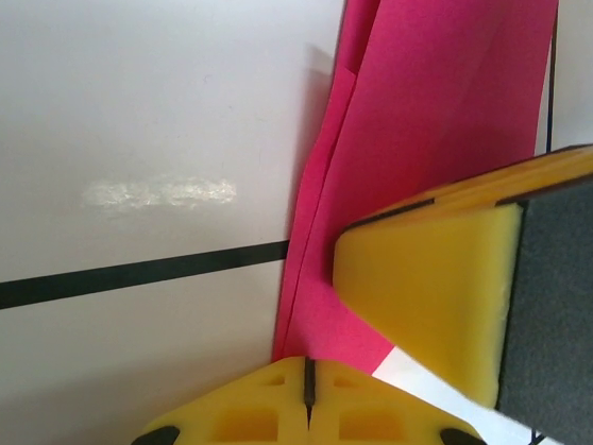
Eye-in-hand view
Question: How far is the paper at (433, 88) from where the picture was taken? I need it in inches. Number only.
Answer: 4.4

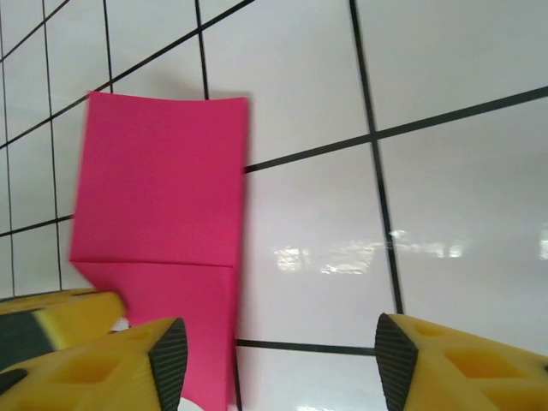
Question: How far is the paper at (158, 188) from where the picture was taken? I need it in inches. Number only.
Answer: 8.1

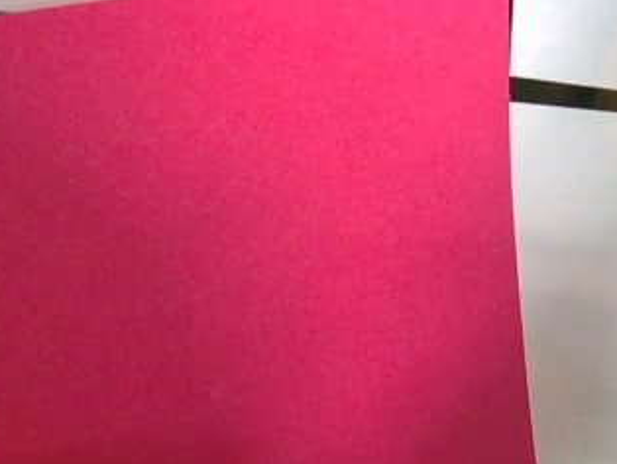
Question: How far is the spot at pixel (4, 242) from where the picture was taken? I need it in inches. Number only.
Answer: 3.0

